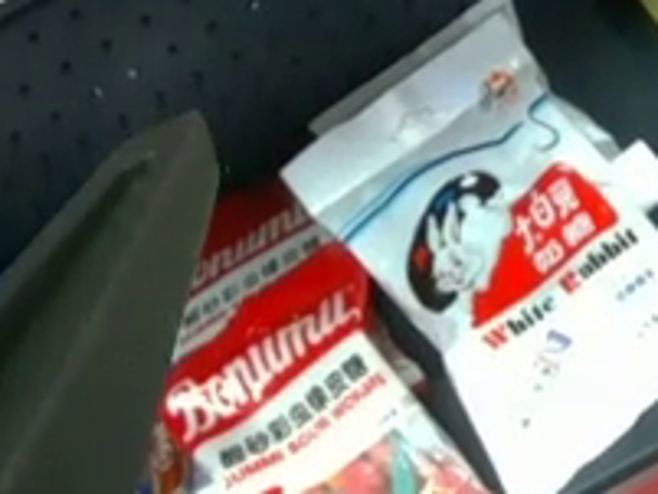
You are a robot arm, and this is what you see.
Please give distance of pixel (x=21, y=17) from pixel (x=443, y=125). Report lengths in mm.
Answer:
215 millimeters.
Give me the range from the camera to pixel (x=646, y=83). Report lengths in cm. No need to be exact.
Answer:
57 centimeters.
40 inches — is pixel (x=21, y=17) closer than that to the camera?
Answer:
Yes.
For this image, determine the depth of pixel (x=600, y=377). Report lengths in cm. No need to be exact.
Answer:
49 centimeters.
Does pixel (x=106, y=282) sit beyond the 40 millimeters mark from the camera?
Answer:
Yes.
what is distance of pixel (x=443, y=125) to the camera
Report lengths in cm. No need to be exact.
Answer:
56 centimeters.
